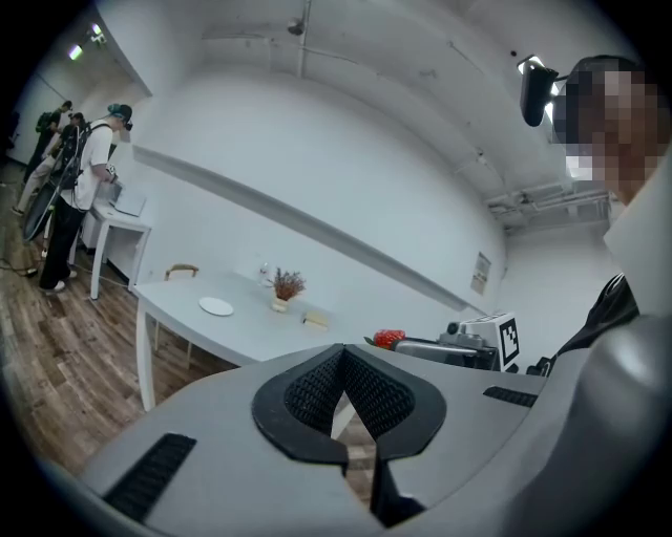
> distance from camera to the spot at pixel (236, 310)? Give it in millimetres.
Around 654 millimetres.
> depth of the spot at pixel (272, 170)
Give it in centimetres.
Around 116 centimetres.
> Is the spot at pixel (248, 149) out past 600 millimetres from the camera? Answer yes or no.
Yes.
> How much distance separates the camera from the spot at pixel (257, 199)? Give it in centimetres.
Around 128 centimetres.
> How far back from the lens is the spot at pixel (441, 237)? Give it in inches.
Around 62 inches.
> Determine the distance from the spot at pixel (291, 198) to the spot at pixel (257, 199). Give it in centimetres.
Around 35 centimetres.
